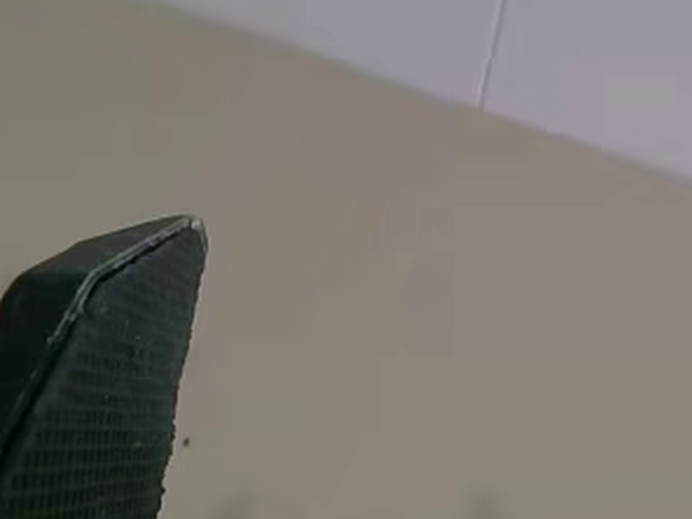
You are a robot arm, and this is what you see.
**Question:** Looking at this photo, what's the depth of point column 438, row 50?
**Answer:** 667 millimetres

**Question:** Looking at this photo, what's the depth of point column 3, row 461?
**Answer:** 65 millimetres

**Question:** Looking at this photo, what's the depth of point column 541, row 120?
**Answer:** 658 millimetres

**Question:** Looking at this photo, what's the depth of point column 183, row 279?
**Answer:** 101 millimetres

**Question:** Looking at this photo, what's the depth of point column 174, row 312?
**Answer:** 98 millimetres

